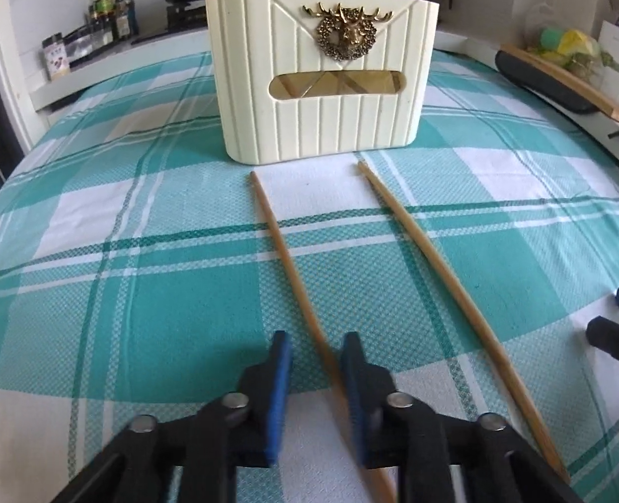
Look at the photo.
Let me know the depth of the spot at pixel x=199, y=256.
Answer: Roughly 0.158 m
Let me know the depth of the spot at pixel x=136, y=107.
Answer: Roughly 0.328 m
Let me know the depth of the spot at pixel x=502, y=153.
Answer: Roughly 0.244 m
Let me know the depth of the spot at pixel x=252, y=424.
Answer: Roughly 0.070 m
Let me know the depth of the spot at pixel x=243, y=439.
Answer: Roughly 0.065 m
